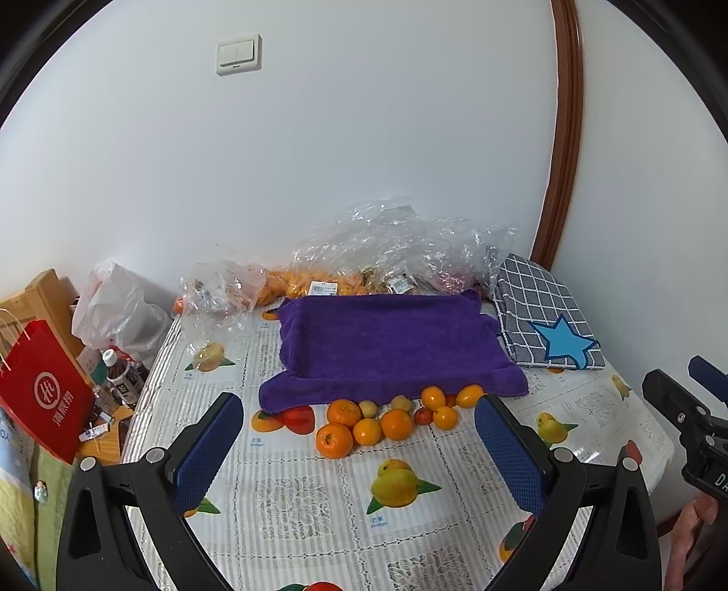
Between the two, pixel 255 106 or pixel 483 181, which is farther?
pixel 483 181

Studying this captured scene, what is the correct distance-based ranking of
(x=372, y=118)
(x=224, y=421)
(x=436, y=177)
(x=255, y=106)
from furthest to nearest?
(x=436, y=177) → (x=372, y=118) → (x=255, y=106) → (x=224, y=421)

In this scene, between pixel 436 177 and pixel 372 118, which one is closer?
pixel 372 118

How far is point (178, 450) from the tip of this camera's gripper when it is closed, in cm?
8.6

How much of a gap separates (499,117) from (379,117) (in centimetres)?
30.3

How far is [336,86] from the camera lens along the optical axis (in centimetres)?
41.4

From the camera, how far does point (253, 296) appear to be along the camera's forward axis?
0.500 m

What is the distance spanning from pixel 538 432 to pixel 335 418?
11.36 inches

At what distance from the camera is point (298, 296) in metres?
0.560

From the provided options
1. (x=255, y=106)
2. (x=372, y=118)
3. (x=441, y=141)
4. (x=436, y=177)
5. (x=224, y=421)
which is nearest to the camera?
(x=224, y=421)

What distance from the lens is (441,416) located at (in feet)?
1.051

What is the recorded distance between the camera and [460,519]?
22.7 cm

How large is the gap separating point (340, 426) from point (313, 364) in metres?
0.134

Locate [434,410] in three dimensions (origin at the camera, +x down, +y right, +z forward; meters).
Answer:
(0.125, 0.097, 0.340)

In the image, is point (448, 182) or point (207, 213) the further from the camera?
point (448, 182)

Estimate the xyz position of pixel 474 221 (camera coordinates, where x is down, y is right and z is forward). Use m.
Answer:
(-0.240, 0.294, 0.645)

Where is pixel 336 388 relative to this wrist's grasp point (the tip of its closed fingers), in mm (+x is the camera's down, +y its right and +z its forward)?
(60, -31, 220)

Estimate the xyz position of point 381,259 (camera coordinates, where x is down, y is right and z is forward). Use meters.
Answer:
(-0.117, 0.046, 0.590)

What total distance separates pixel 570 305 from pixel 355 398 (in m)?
0.539

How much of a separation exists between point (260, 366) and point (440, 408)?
10.66 inches

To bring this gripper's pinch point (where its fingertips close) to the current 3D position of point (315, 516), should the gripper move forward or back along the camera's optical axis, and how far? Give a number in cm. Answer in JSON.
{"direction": "forward", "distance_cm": 10.0}

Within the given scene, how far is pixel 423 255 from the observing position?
0.586 meters

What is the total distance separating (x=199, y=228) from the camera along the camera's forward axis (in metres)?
0.531

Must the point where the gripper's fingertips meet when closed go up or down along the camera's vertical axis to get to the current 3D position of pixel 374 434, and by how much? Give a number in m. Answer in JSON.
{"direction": "down", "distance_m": 0.104}

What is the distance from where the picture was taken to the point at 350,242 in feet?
1.926

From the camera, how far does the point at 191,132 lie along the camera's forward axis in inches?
15.85

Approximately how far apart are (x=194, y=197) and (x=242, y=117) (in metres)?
0.200
